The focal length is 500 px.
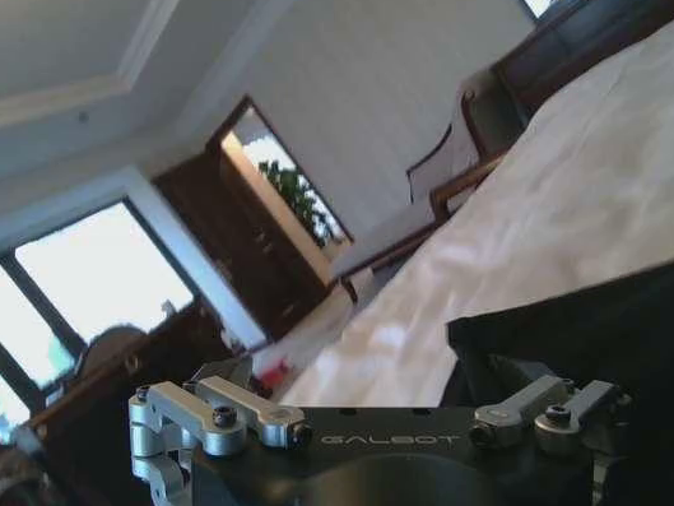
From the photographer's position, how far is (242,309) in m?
4.912

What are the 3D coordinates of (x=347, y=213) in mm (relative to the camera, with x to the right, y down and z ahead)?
(97, -369, 4683)

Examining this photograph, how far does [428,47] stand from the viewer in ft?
11.719

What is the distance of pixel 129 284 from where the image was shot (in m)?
4.665

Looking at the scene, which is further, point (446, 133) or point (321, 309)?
point (321, 309)

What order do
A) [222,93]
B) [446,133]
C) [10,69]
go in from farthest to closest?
[222,93] → [446,133] → [10,69]

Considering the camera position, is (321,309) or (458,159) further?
(321,309)

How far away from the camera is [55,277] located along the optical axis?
14.102ft

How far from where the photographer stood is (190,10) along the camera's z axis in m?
3.457

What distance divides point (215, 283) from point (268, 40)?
2.304 m

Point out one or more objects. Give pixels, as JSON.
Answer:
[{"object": "shirt", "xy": [635, 348]}]

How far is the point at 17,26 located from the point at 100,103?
3.518ft

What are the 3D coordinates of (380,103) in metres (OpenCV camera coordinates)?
(0.348, -1.193, 3.982)

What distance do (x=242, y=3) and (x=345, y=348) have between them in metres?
3.932

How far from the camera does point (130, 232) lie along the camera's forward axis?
15.834ft

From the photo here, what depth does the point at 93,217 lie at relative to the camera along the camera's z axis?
4.653 metres

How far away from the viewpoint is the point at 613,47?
2.569 meters

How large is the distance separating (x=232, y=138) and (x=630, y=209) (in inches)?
199.41
